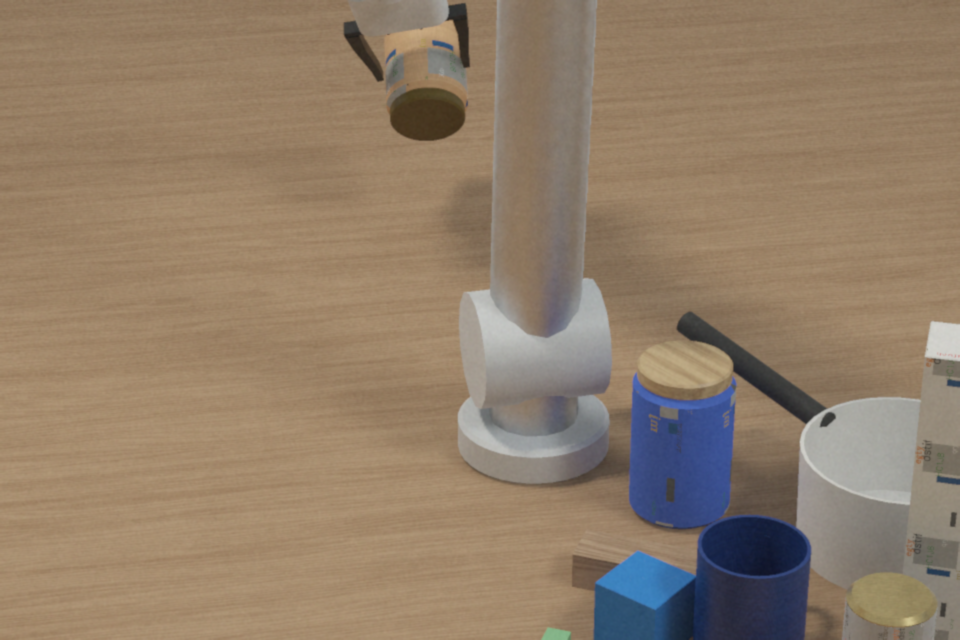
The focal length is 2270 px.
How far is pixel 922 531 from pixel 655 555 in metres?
0.243

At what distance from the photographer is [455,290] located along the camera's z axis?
2.342 m

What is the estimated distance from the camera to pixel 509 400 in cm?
199.3

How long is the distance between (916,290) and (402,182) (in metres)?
0.601

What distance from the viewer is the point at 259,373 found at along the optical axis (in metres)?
2.191

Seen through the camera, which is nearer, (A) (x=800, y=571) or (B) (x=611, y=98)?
(A) (x=800, y=571)

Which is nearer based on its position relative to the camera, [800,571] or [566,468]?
[800,571]

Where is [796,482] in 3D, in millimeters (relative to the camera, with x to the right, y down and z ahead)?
(281, 144, 2015)

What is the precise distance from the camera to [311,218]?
249.4cm

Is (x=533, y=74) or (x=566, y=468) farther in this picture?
(x=566, y=468)

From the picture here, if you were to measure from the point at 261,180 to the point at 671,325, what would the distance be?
1.844ft

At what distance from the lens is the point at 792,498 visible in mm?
1992

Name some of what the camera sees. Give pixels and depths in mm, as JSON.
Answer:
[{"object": "jar", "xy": [425, 82], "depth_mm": 2327}, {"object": "pot", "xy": [846, 456], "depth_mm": 1973}]

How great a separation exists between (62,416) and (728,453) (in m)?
0.631

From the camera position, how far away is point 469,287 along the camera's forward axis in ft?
7.702

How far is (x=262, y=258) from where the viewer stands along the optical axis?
7.901 ft

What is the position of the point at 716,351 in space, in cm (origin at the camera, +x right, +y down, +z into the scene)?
(20.1, 2.7, 193.2)

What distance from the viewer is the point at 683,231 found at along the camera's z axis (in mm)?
2462
